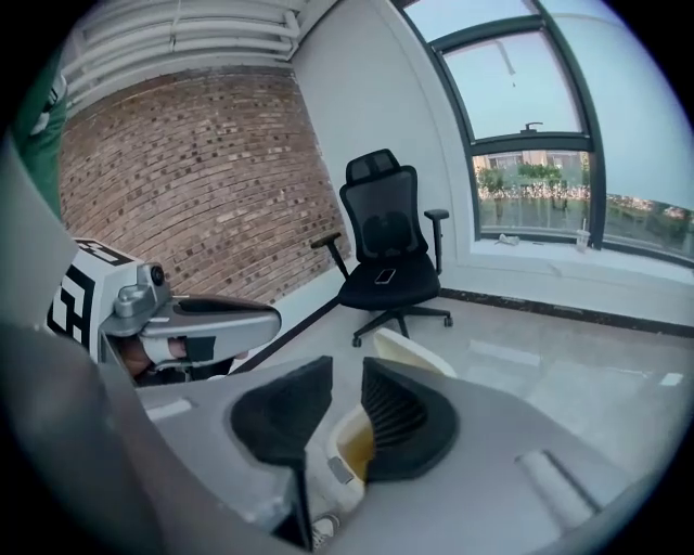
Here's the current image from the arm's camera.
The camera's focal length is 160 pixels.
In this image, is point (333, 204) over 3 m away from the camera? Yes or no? No.
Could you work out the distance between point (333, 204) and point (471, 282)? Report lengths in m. 1.347
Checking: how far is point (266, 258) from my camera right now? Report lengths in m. 1.161
